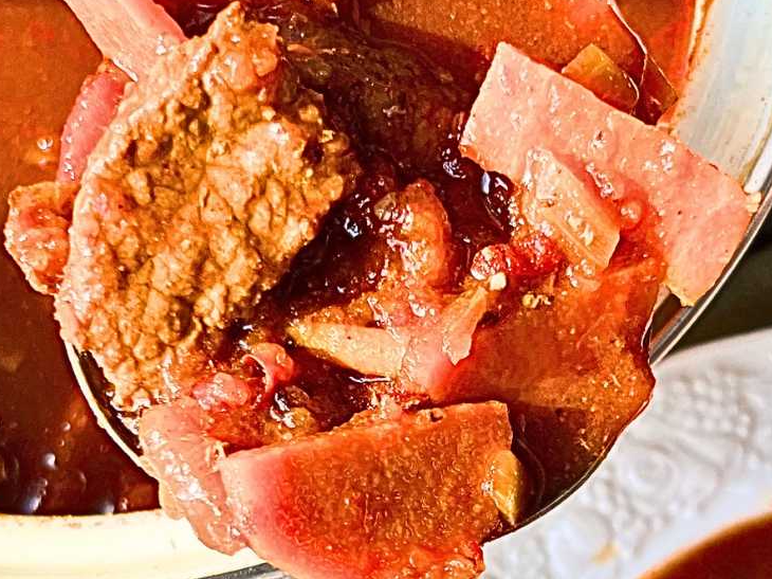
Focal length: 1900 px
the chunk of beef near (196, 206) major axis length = 4.5 centimeters
